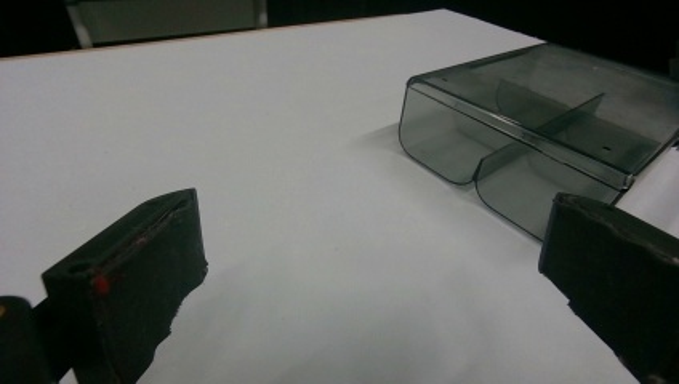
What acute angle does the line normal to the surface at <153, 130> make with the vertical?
0 degrees

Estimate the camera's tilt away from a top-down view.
50 degrees

